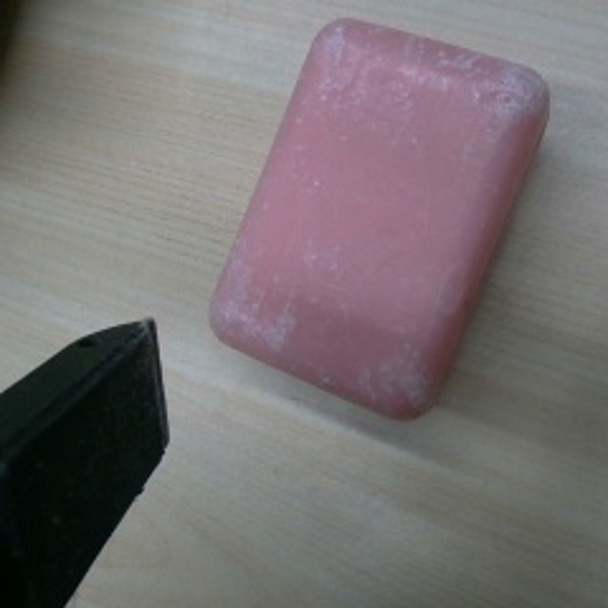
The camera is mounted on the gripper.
The photo places the pink soap bar at a depth of 0.111 meters.
The estimated length of the pink soap bar is 0.074 meters.
The span of the pink soap bar from edge to edge is 0.052 meters.
